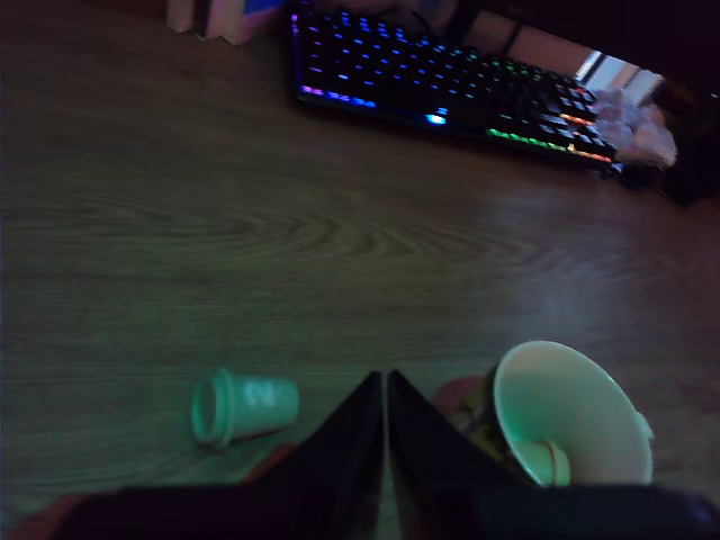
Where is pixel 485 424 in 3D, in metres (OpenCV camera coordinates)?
(0.052, 0.063, 0.215)

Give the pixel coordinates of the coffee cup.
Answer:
[568,410]

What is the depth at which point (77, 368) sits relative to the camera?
0.25 metres

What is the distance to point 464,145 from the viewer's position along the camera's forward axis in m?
0.51

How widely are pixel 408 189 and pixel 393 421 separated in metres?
0.35

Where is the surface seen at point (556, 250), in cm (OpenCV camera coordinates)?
(17.1, -2.2, 45.1)

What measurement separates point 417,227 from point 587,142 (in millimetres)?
244

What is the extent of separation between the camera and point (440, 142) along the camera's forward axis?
1.624ft

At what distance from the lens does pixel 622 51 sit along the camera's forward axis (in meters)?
0.52

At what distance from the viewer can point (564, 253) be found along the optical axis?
45.2cm

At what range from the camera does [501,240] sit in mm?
432

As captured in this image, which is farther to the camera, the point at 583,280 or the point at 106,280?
the point at 583,280

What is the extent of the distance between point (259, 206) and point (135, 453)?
0.18m

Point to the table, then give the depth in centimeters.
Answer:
[281, 236], 34.8 centimeters

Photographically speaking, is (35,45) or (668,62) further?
(668,62)

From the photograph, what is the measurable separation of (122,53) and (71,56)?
38 mm

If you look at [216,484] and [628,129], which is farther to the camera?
[628,129]

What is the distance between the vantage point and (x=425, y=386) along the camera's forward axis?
1.030 ft

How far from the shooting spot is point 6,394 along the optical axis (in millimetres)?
230
